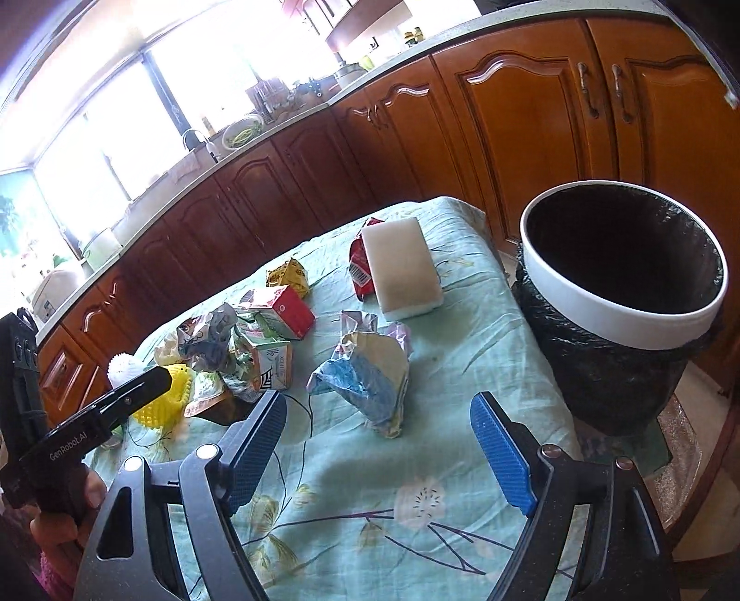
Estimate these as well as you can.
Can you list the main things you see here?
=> Crumpled wrappers, small cartons, a pale block, a lined bin, wooden cabinets, gripper jaws
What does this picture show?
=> A gripper reaches over a cloth-covered surface scattered with wrappers and cartons in a kitchen, with a bin standing beside it.
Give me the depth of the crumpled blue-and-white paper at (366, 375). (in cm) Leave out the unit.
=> 15.5
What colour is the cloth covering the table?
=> The cloth is a pale blue-green with a floral pattern.
